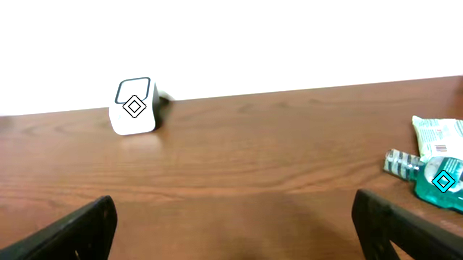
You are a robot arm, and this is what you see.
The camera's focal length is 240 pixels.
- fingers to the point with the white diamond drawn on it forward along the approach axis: 14.2 in
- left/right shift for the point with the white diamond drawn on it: left by 7.4 in
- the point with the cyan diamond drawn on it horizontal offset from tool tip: right by 9.3 in
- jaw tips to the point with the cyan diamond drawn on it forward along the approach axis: 5.6 in
